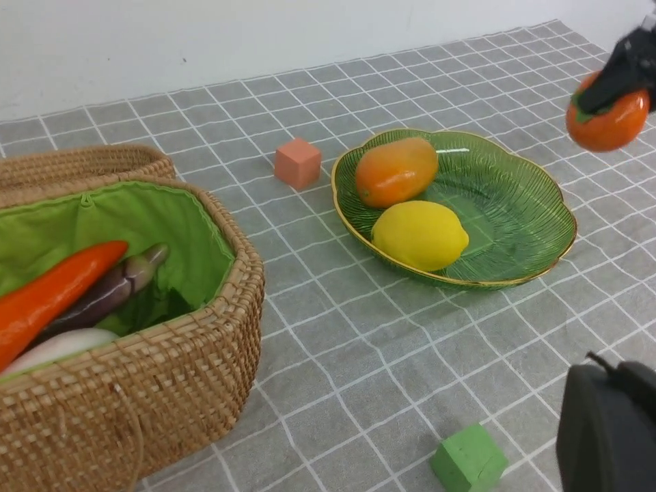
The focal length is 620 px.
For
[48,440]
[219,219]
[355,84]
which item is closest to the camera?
[48,440]

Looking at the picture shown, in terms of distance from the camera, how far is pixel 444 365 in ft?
1.668

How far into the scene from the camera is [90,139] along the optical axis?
704mm

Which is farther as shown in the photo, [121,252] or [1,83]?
[1,83]

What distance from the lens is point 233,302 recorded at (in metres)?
0.380

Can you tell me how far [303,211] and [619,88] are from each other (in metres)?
0.328

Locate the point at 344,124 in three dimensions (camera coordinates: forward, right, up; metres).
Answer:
(0.788, 0.022, 0.156)

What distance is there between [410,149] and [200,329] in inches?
13.88

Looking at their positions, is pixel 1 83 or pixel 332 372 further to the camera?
pixel 1 83

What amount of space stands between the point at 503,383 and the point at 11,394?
1.166ft

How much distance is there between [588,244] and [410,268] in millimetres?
239

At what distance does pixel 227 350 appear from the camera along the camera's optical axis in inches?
14.86

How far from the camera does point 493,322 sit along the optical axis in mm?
551

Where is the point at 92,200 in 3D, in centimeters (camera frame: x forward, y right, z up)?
(44.5, -16.4, 3.2)

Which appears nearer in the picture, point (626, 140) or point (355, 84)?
point (626, 140)

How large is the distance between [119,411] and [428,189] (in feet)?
1.444

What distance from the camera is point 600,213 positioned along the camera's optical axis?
0.698 m

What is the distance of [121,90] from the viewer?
77.0 centimetres

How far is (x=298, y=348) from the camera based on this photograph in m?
0.507

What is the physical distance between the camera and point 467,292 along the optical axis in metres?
0.575

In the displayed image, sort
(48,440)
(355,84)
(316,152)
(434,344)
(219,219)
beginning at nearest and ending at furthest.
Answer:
(48,440)
(219,219)
(434,344)
(316,152)
(355,84)

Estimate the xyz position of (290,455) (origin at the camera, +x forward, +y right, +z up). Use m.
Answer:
(0.434, -0.026, -0.147)

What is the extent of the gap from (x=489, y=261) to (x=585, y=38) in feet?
2.310
